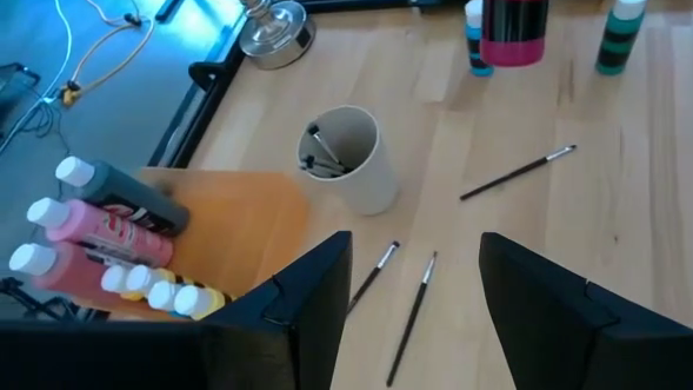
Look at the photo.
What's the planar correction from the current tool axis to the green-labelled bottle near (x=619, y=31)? right 24.5 cm, up 6.9 cm
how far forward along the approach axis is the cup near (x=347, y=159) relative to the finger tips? 31.3 cm
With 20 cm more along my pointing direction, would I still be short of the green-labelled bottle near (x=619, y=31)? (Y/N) Y
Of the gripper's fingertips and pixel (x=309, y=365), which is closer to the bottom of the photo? pixel (x=309, y=365)
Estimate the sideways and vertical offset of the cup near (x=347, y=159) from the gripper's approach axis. left 4.8 cm, down 6.7 cm
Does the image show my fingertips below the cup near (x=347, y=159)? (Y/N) Y
